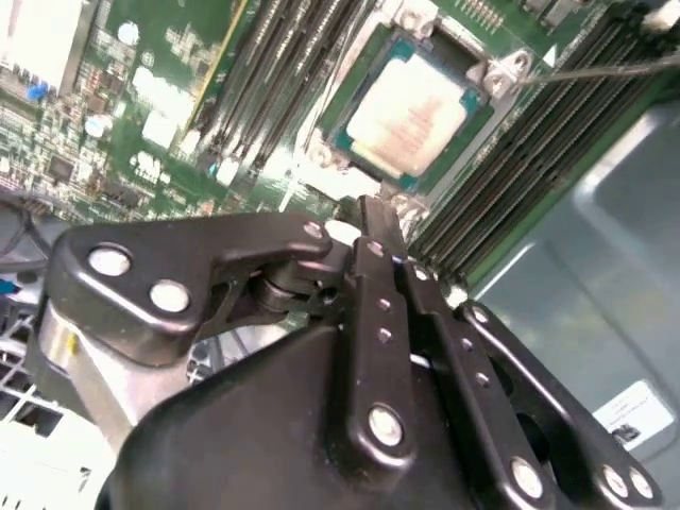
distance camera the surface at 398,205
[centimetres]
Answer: 21.3 centimetres
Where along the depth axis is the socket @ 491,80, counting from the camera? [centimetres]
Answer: 18.2 centimetres
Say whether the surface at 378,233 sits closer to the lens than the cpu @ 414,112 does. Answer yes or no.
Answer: yes
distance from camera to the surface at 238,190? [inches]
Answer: 8.5 inches
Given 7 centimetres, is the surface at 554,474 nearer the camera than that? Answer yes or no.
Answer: no
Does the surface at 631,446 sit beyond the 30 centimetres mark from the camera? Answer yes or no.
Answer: no
